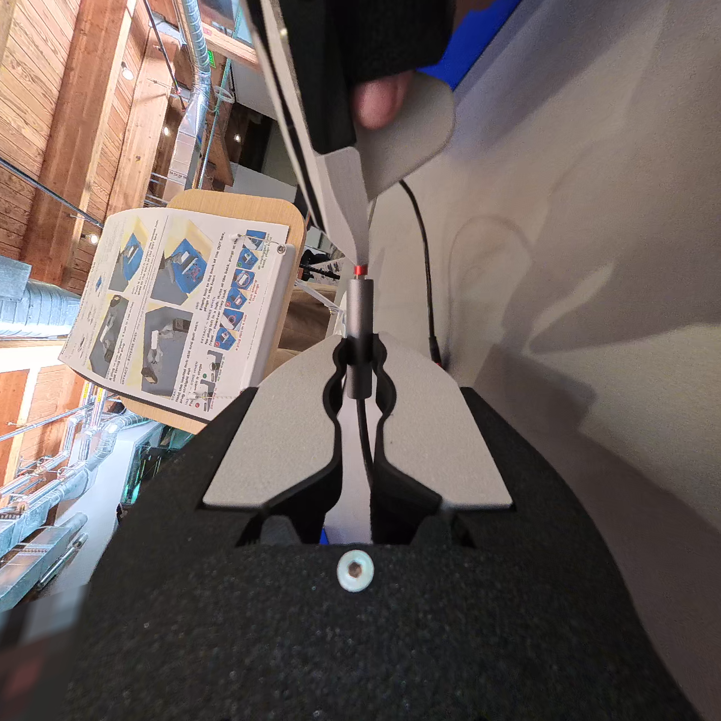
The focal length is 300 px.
What's the camera depth reading for the surface at (74, 141)? Roughly is fine. Say it as you would aloud.
=> three hundred twenty centimetres
How far off is the surface at (11, 407) from whoever took this picture? Roughly is fine. Say it as you would aloud.
=> three hundred twenty-two centimetres
hey which is further back, the surface at (658, 334) or the surface at (232, 227)
=> the surface at (232, 227)
